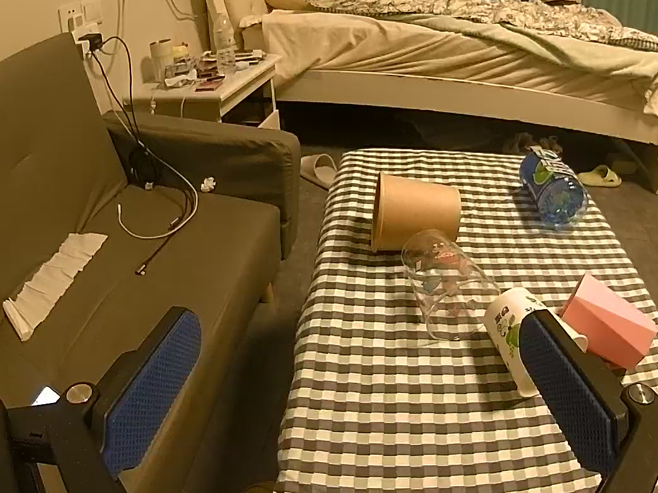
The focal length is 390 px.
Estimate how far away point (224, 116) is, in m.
1.224
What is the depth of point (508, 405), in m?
0.278
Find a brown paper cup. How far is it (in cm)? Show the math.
Position in the image: (409, 206)
Opposite edges: (373, 211), (459, 220)
Span in pixels = sqrt((459 - 373)**2 + (220 - 211)**2) = 86 px
Actual span ~ 9.1 cm
Distance from the camera = focal length * actual span / span in pixels = 390 * 9.1 / 86 = 41.3 cm
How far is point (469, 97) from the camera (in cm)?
143.4
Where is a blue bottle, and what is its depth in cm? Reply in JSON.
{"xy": [549, 181], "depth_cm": 46.0}
